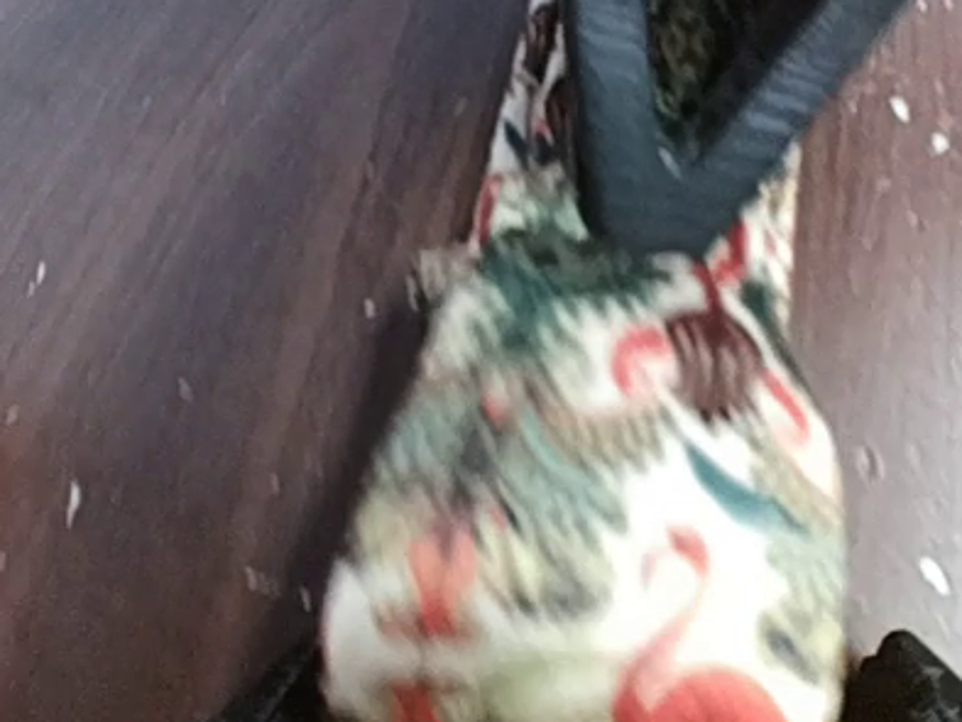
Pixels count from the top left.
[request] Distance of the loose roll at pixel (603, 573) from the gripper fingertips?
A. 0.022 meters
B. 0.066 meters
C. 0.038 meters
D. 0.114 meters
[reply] C
